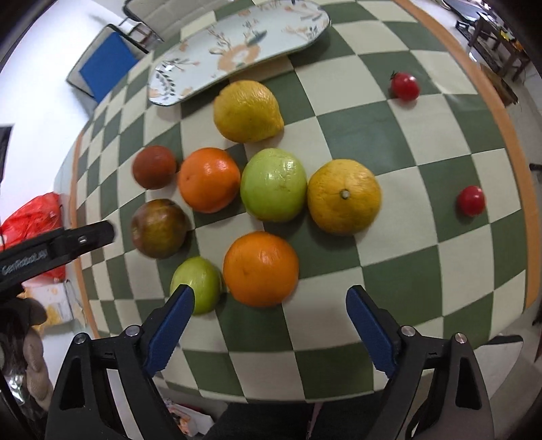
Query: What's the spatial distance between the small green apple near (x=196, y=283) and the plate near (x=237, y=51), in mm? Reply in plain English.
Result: The estimated distance from the plate near (x=237, y=51) to the small green apple near (x=196, y=283) is 305 mm.
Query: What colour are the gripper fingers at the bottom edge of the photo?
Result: The gripper fingers are black.
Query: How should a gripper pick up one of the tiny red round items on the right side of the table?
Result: Pinch it gently, with light force.
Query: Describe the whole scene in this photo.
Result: A group of round, fruit-like objects in orange, yellow, green, brown and red sits on a round table with a checked cloth. A pale oval dish lies near the far edge, and black gripper fingers reach in from the bottom. Blurred clutter surrounds the table.
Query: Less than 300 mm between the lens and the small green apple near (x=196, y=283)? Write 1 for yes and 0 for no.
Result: 1
